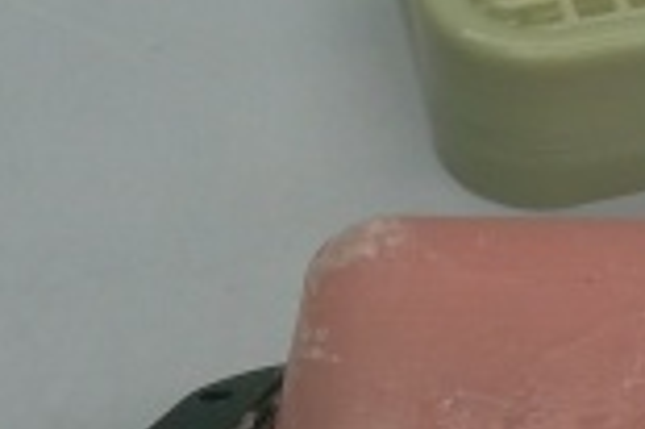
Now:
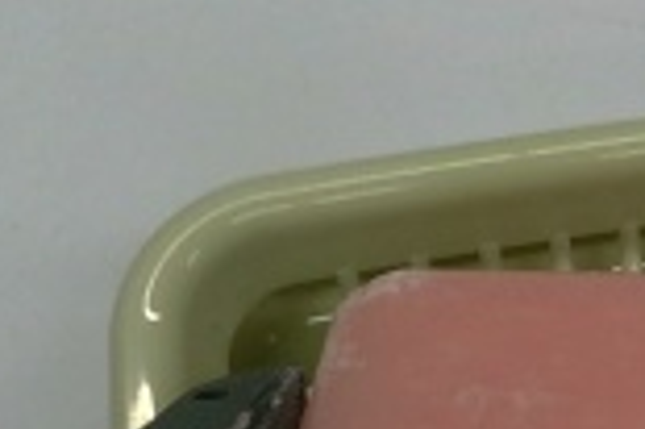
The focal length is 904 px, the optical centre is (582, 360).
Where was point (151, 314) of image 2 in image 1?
out of view
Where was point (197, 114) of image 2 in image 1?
out of view
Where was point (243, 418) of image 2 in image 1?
on the gripper
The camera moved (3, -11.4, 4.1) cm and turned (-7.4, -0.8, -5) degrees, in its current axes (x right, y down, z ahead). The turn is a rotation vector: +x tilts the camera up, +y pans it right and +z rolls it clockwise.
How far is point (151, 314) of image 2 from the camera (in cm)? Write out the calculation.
In image 1: out of view, so can't triangulate
Depth by eye ≈ 10.7 cm
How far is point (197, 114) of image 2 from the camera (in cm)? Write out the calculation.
In image 1: out of view, so can't triangulate
Depth by eye ≈ 15.5 cm
